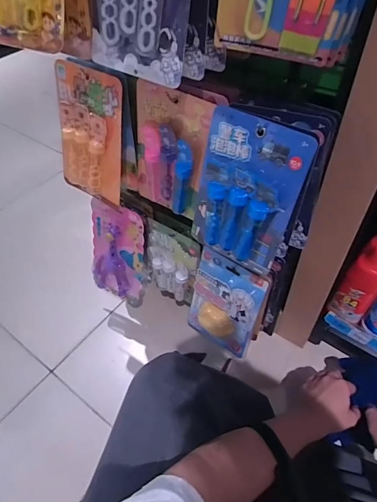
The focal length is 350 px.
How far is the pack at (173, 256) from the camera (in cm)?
74.2
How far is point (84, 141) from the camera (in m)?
0.574
